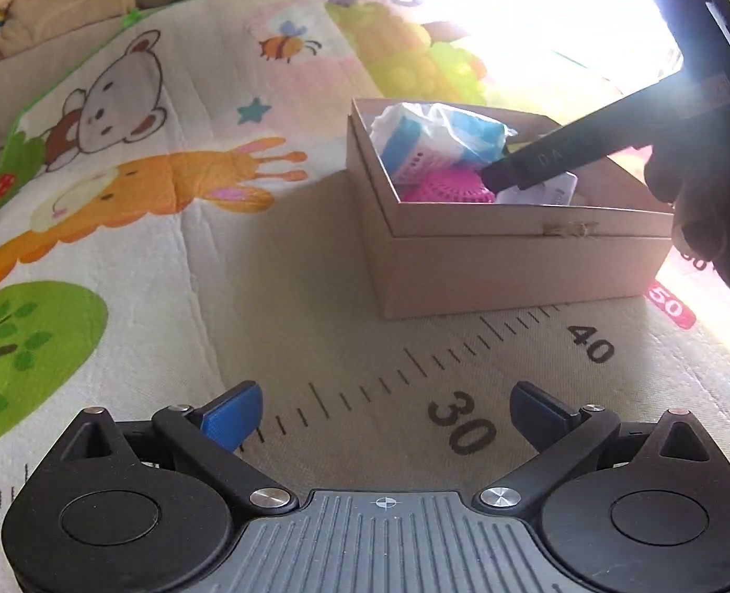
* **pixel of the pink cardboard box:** (514, 269)
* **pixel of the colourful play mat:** (173, 195)
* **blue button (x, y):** No blue button in this image
